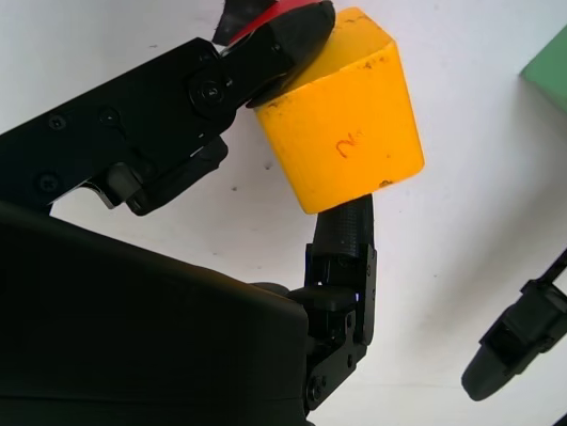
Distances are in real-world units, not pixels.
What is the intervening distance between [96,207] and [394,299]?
238 millimetres

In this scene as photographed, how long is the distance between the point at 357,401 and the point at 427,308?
0.15 m

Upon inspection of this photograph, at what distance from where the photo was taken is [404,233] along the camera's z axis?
0.30 m

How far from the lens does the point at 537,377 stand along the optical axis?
47.0cm

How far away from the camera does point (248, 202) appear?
0.875 ft

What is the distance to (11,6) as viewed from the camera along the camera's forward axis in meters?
0.18

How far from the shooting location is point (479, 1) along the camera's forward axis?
20.8 cm

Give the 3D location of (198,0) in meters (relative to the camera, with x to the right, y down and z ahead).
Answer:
(-0.040, -0.099, 0.191)

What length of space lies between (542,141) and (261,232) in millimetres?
190

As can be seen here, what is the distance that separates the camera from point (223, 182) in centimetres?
25.5

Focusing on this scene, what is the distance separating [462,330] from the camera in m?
0.39

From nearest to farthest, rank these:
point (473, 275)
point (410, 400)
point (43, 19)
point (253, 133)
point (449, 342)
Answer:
1. point (43, 19)
2. point (253, 133)
3. point (473, 275)
4. point (449, 342)
5. point (410, 400)

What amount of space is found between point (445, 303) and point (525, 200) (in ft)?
0.36

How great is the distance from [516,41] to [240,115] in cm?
15.3

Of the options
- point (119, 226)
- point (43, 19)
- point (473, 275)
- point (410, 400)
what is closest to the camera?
point (43, 19)

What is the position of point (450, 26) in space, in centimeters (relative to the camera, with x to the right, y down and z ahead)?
(8.5, -9.6, 21.4)

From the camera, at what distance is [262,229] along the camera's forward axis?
0.28 m

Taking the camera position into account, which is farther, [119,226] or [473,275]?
[473,275]

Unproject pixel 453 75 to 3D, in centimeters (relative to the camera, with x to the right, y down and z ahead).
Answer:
(9.4, -7.6, 23.1)

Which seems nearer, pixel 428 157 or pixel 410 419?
pixel 428 157

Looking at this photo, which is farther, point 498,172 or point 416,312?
point 416,312

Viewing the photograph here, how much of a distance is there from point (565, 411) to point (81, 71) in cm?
64.3

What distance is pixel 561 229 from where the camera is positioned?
323 mm
